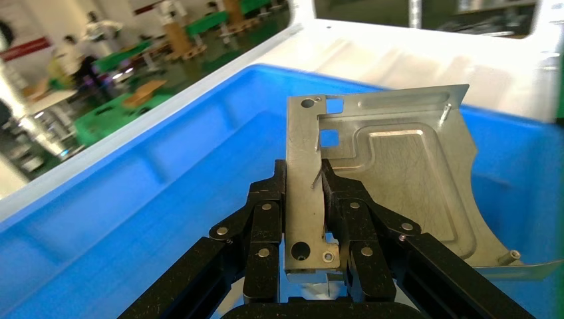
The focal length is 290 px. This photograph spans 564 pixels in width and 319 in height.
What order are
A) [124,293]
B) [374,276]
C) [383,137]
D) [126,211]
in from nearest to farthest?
1. [374,276]
2. [383,137]
3. [124,293]
4. [126,211]

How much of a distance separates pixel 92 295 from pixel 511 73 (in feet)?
2.048

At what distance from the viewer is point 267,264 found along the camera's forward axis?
0.093 metres

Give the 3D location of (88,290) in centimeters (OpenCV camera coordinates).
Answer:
(-17.9, 11.7, 26.3)

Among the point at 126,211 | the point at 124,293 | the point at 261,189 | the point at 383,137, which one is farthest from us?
the point at 126,211

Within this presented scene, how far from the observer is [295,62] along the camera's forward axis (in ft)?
1.958

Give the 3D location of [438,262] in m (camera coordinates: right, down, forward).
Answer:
(0.048, 0.031, 0.089)

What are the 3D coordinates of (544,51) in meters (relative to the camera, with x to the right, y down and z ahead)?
(0.420, -0.179, 0.461)

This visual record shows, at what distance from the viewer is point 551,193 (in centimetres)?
21.8

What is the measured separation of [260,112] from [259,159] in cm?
10.0

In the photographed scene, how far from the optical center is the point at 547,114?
1.202 feet

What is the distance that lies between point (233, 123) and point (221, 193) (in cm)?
11.3

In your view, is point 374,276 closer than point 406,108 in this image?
Yes

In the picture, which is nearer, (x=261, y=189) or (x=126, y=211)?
(x=261, y=189)

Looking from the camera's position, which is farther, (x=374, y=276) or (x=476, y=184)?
(x=476, y=184)

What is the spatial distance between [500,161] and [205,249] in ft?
0.995

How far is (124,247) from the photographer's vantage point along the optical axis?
11.50 inches

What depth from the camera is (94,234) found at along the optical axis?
0.296 meters

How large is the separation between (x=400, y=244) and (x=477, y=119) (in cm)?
24.7

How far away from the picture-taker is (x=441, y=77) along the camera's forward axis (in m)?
0.487

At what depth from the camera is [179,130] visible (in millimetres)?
340

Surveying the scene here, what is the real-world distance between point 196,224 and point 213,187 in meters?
0.052

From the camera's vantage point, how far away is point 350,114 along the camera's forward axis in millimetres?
198
